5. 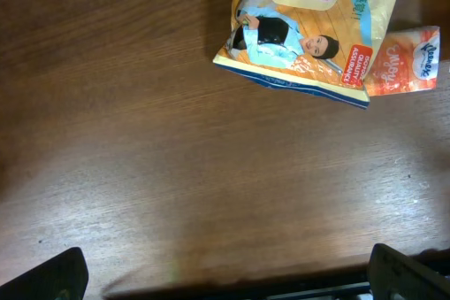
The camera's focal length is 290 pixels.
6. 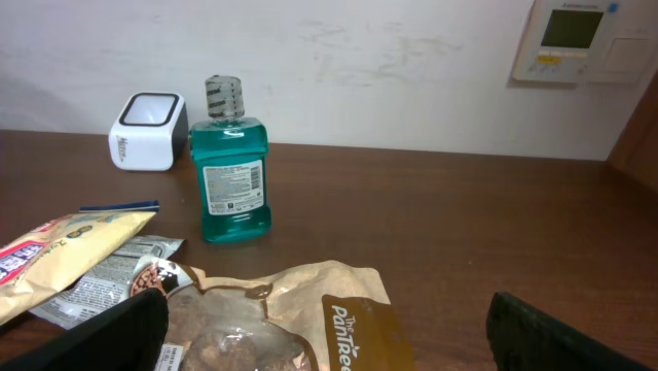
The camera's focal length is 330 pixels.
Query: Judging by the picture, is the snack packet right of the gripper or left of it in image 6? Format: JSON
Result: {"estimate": "left"}
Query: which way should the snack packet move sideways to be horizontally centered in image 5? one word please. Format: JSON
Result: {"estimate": "left"}
